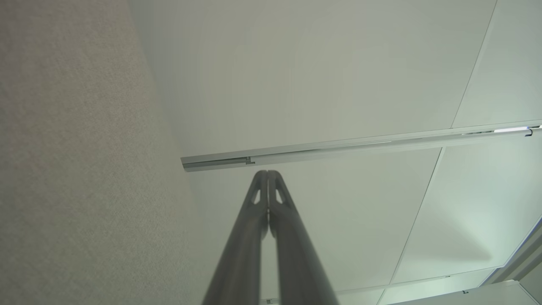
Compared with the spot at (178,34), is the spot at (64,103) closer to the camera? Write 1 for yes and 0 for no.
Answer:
1
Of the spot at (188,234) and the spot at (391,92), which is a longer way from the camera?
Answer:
spot at (391,92)
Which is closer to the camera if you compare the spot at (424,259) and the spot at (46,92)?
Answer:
spot at (46,92)
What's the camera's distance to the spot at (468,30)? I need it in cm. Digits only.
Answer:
51.3
